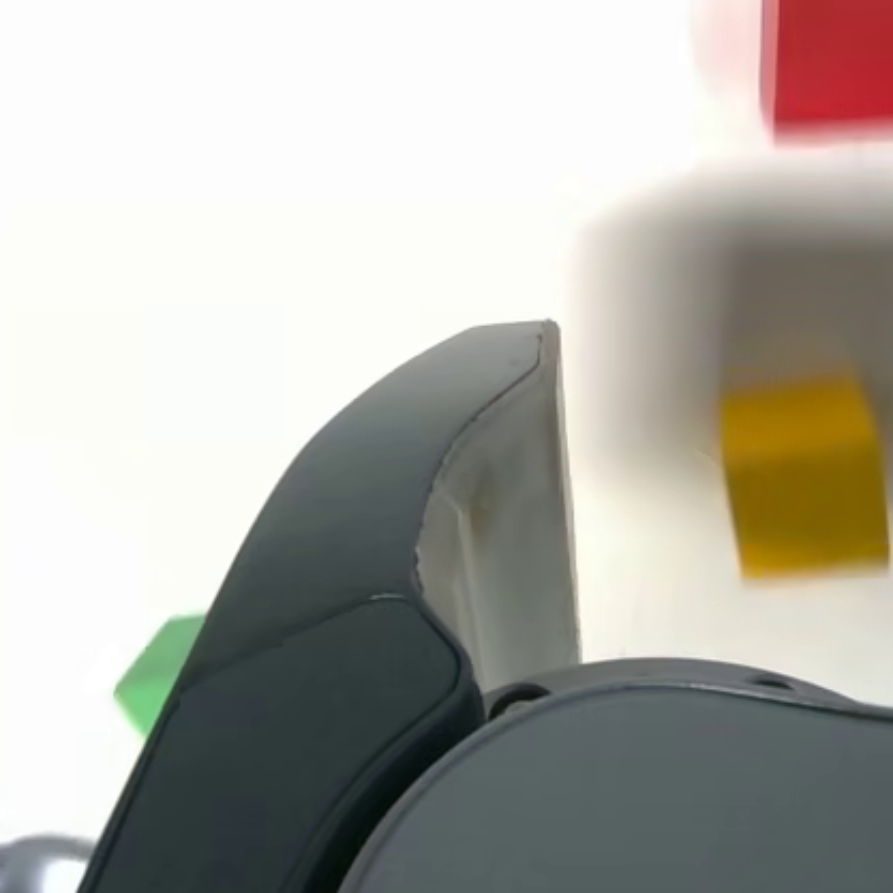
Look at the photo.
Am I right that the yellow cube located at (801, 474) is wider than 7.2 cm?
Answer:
no
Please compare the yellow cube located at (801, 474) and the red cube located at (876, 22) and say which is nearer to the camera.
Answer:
That's the red cube.
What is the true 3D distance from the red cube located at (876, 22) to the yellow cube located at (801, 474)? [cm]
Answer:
Roughly 10.8 cm in a straight line.
